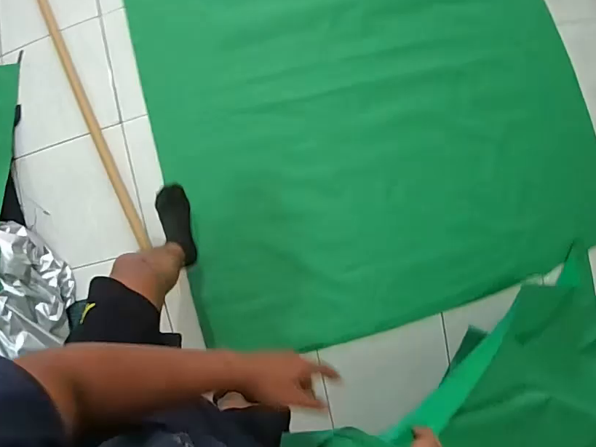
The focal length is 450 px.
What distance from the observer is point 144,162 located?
124.1cm

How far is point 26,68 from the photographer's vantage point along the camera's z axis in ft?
4.052

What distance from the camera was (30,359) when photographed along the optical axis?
29.4cm

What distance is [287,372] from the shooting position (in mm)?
499

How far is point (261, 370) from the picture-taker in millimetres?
471

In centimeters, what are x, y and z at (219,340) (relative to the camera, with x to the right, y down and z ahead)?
(-21.7, 33.9, 124.6)

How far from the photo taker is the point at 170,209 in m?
1.172

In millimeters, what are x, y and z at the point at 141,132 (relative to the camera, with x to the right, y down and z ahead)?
(-458, -271, 1246)

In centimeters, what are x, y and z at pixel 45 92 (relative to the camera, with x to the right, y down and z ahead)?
(-80.7, -42.6, 123.7)

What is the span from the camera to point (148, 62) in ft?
3.989

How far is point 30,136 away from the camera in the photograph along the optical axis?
1.238 m

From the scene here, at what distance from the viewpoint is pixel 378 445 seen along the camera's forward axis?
1.952ft

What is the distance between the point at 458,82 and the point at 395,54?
0.770ft
